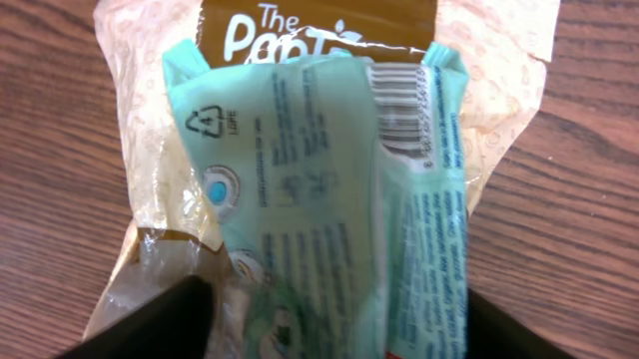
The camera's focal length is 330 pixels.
Which way should the brown snack pack at 500,35 be pushed to move it toward the nearest side edge of the photo, right or left?
[A] left
[B] right
Answer: [B] right
If I tell someone to run a cable straight from the camera to one object, which needs less cable, the brown snack pack at 500,35 or the pale green pouch at 322,160?
[A] the brown snack pack
[B] the pale green pouch
Answer: [B] the pale green pouch
If the pale green pouch at 322,160 is dragged toward the brown snack pack at 500,35, which side of the pale green pouch at 322,160 leads, right or left?
[A] right
[B] left
Answer: [A] right
Under the rule 'ignore the pale green pouch at 322,160 unless it is the farther of it and the brown snack pack at 500,35 from the lens', is the pale green pouch at 322,160 ignored?
[A] no
[B] yes
Answer: [B] yes
